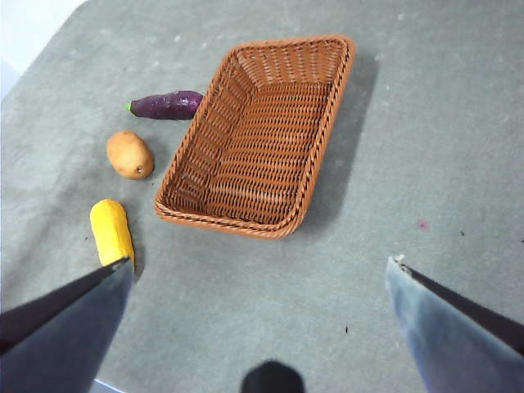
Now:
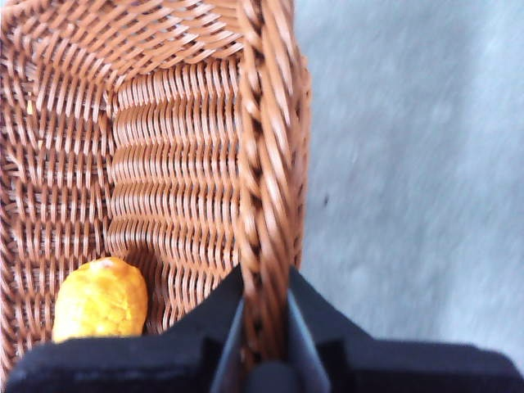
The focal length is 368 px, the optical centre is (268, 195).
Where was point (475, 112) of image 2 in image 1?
[354, 163]
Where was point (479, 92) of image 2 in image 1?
[356, 155]
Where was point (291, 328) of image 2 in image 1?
on the gripper
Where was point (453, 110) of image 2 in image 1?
[344, 162]
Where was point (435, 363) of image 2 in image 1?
on the gripper
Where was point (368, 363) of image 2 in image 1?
on the gripper
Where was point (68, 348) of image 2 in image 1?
on the gripper
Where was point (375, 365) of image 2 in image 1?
on the gripper
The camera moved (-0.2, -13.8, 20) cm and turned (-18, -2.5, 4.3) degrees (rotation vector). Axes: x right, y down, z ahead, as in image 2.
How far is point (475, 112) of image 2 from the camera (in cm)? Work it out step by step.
Match in image 1: (354, 163)
Lens distortion: small
Without the rotation = (354, 163) rotated by (18, 2.5, -4.3) degrees = (372, 30)
Disparity in x = 372 - 475 = -103 px
Pixels from centre = 372 - 268 = 104 px
Depth = (focal length * move right - pixels from centre * move ahead) / disparity = (368 * (-0.2) - 104 * 20) / (-103) = (-73.6 - 2080) / (-103) = -2153.6 / (-103) = 20.9 cm
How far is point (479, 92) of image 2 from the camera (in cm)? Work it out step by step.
Match in image 1: (356, 155)
Lens distortion: small
Without the rotation = (356, 155) rotated by (18, 2.5, -4.3) degrees = (374, 20)
Disparity in x = 374 - 479 = -105 px
Pixels from centre = 374 - 268 = 106 px
Depth = (focal length * move right - pixels from centre * move ahead) / disparity = (368 * (-0.2) - 106 * 20) / (-105) = (-73.6 - 2120) / (-105) = -2193.6 / (-105) = 20.9 cm
